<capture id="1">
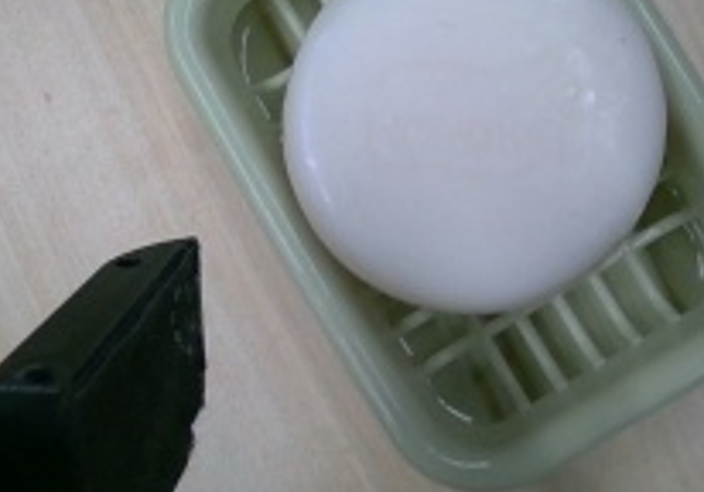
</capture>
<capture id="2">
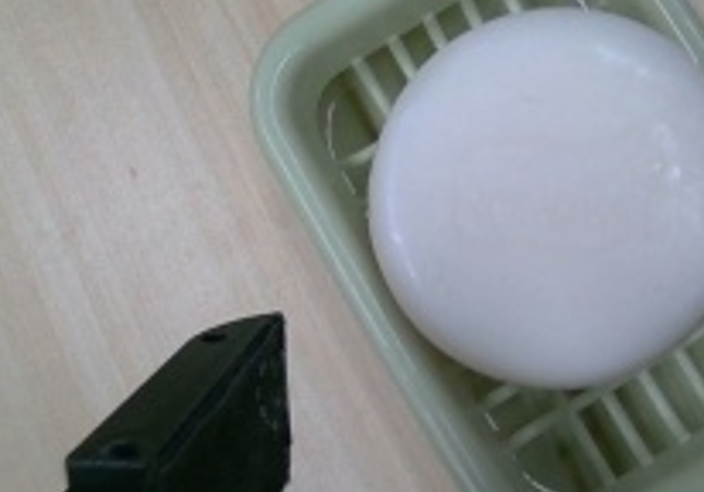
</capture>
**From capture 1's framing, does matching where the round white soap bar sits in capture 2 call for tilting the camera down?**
No.

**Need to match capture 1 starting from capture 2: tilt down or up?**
Down.

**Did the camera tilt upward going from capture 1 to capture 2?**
Yes.

